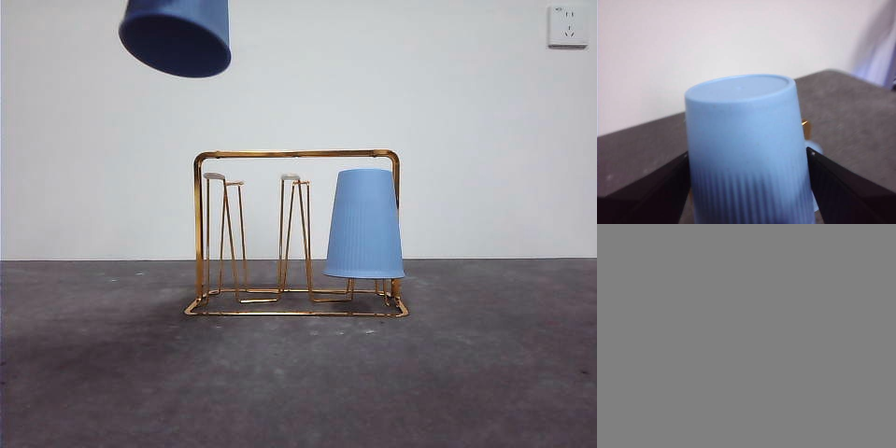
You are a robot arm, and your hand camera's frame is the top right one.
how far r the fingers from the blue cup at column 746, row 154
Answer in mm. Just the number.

47

